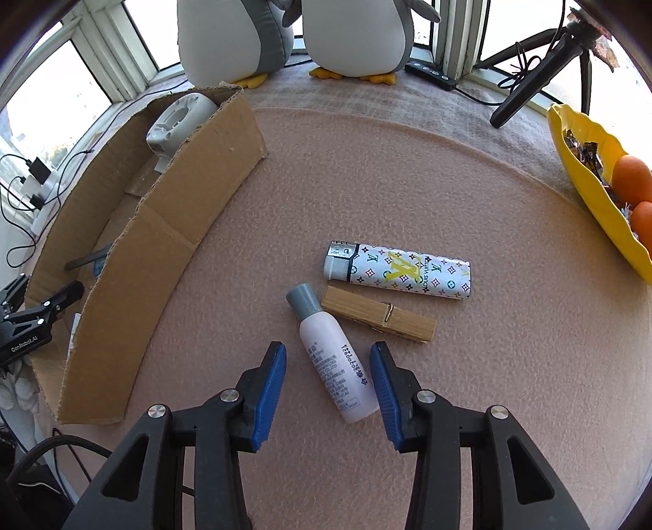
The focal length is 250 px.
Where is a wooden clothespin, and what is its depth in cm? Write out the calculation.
Pixel: (383, 317)
Opposite edges: (322, 299), (434, 331)
Apparent span = √((434 − 322)² + (331 − 299)²) = 116 px
Actual span ≈ 5.7 cm
Distance = focal length × actual span ÷ apparent span = 250 × 5.7 ÷ 116 = 12.3 cm
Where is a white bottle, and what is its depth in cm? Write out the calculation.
Pixel: (345, 378)
Opposite edges: (312, 362), (348, 341)
Apparent span = √((348 − 312)² + (362 − 341)²) = 42 px
Actual span ≈ 1.9 cm
Distance = focal length × actual span ÷ apparent span = 250 × 1.9 ÷ 42 = 11.3 cm
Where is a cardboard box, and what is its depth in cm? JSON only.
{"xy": [157, 232], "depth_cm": 11.5}
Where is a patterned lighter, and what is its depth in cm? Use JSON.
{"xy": [361, 263], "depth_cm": 13.0}
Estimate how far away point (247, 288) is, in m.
0.144
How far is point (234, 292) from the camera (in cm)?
14.4
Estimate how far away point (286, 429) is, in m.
0.115
